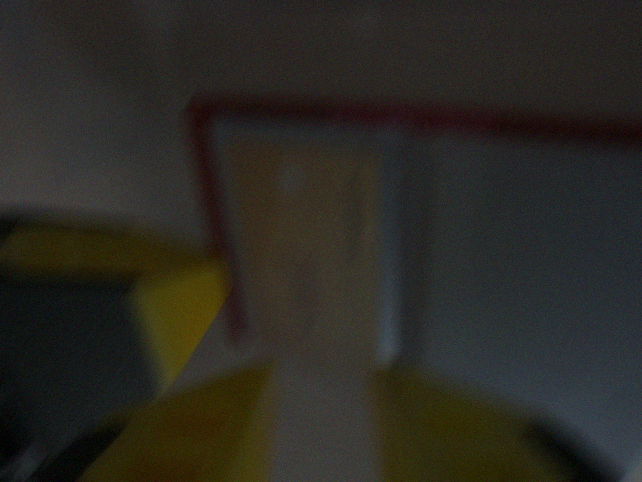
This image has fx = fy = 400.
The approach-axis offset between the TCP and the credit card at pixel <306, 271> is 4.3 centimeters.
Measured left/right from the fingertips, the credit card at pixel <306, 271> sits 0.6 centimeters left.
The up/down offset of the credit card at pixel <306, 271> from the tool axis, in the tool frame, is 0.5 centimeters up.
